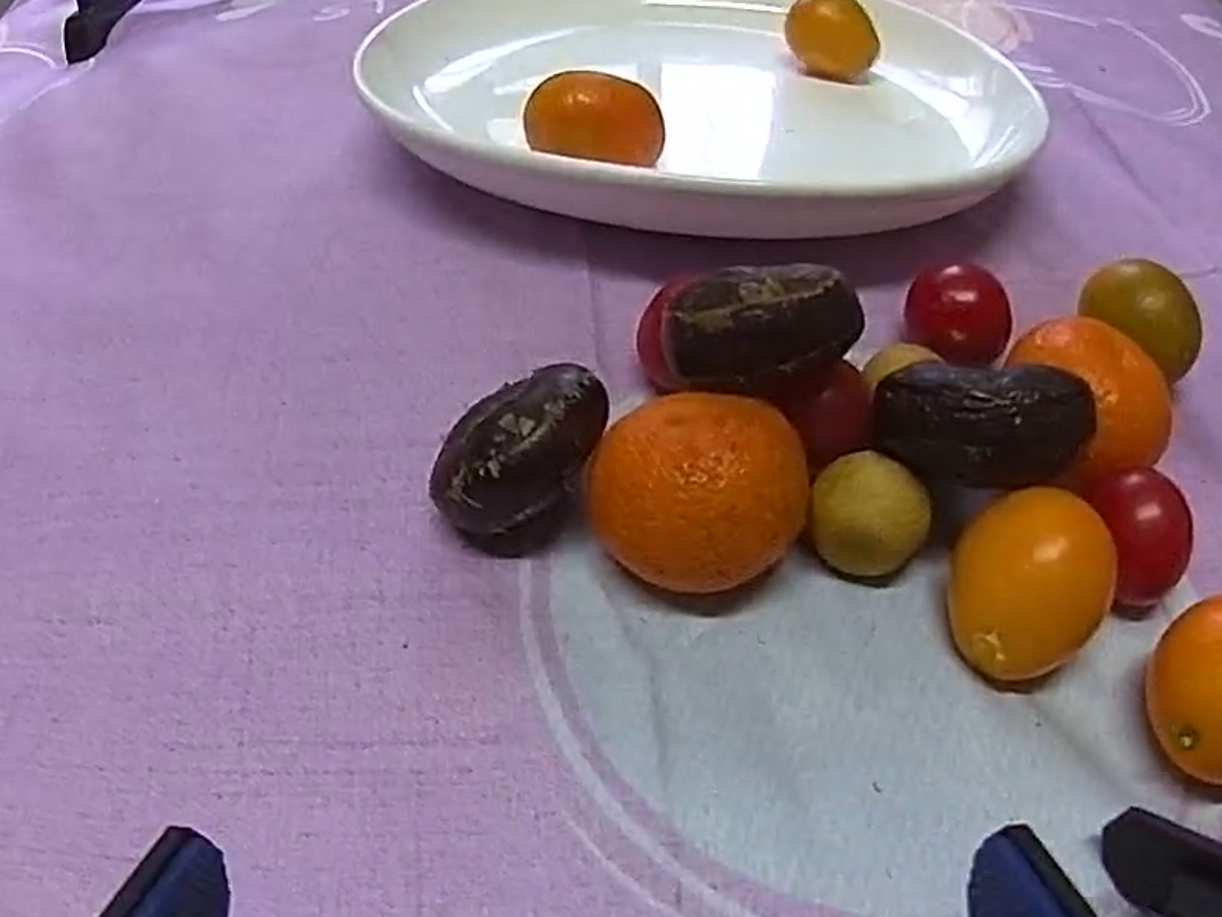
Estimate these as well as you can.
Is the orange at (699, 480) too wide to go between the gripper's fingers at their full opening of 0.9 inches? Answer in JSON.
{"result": true}
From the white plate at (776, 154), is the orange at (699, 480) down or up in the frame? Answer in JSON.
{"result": "down"}
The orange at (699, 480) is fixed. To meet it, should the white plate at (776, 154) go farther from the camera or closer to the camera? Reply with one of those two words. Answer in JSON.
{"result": "closer"}
